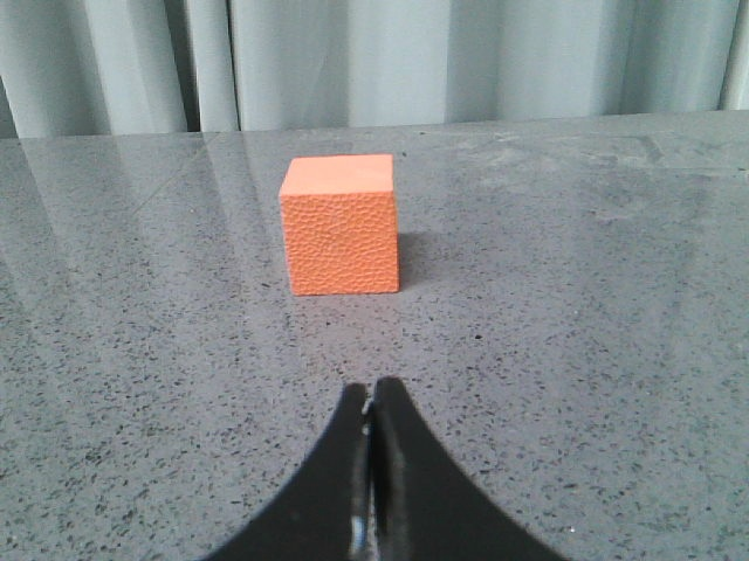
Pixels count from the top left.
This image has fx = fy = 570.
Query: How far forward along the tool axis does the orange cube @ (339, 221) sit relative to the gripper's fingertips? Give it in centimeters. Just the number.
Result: 19
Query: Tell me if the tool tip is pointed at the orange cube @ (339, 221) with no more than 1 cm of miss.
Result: no
